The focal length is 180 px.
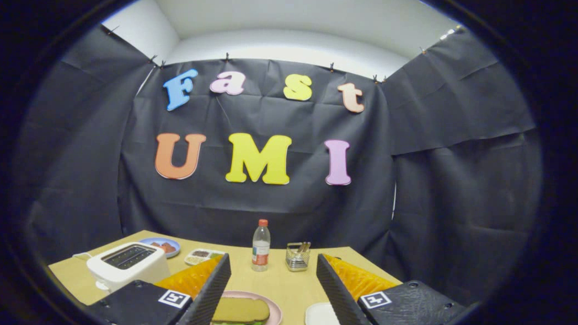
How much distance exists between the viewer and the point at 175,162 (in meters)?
0.872

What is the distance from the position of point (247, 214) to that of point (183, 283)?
870 mm

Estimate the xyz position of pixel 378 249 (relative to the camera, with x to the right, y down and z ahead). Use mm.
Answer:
(594, 631, 913)

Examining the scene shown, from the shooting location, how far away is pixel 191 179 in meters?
0.872

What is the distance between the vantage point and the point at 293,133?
104.3 cm

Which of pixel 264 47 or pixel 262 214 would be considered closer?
pixel 262 214

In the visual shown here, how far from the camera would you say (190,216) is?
820mm

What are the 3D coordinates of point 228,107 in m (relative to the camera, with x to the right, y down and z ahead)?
(-0.366, -0.395, 0.999)

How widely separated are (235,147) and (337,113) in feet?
2.297

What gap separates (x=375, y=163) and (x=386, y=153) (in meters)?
0.135

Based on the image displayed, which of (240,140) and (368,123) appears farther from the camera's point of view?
(368,123)

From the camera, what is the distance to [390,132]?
115.1 centimetres

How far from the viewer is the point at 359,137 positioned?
1093 mm

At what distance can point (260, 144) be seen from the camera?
993 mm

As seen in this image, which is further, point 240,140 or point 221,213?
point 240,140

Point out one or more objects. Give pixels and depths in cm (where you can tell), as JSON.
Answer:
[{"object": "pink plate", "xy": [275, 314]}, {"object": "metal rack", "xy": [298, 255], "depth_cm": 54.8}, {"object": "blue plate", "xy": [164, 246], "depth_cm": 51.3}, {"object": "plastic bottle", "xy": [260, 245], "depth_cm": 52.5}, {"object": "small dish", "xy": [201, 256], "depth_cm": 52.3}, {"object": "small white tray", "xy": [321, 317]}]

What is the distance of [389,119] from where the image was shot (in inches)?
46.24

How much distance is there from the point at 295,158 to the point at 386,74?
1.422 m
